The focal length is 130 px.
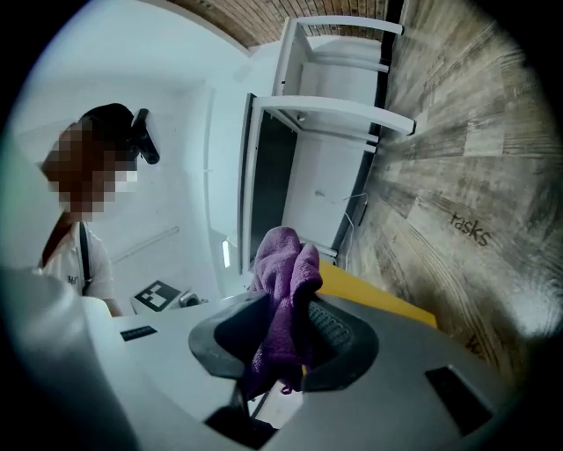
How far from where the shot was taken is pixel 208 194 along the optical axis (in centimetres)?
192.6

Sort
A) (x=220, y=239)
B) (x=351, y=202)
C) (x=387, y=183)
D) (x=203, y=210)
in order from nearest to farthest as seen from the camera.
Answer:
(x=387, y=183) → (x=351, y=202) → (x=203, y=210) → (x=220, y=239)

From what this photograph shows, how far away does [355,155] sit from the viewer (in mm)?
1020

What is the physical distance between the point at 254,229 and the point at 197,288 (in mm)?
4395

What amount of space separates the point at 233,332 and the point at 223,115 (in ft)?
6.827

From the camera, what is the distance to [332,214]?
131.6 cm

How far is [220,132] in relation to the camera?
1430 mm

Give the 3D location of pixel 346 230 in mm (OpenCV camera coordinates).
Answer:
(632, 32, 1309)

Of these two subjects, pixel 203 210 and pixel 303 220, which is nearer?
pixel 303 220

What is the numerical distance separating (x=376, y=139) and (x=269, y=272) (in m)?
1.326

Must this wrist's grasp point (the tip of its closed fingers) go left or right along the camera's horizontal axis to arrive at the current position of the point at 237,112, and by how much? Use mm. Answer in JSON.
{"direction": "left", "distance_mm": 566}

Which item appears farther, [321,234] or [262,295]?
[321,234]

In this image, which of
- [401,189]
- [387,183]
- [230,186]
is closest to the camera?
[401,189]

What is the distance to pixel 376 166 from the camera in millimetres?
832

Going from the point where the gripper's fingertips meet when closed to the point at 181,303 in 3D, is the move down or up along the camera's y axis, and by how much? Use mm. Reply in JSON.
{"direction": "down", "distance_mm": 48}

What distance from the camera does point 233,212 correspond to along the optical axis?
186.0 centimetres

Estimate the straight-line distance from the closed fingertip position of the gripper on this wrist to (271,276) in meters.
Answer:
0.015

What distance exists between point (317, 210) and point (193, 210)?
88.76 inches

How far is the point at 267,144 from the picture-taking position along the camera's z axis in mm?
755

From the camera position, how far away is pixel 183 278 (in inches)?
129.81

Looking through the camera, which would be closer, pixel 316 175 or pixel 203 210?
pixel 316 175

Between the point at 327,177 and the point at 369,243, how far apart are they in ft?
2.680

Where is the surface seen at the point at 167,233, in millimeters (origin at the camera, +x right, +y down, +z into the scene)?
(-2833, 158, 2589)

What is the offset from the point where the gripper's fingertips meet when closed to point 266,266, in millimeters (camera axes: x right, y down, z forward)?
(-10, -19, 5)

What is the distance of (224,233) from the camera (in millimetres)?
2127

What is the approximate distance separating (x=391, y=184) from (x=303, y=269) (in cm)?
67.5

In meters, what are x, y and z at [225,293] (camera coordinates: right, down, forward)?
(-1.728, 1.927, 3.439)
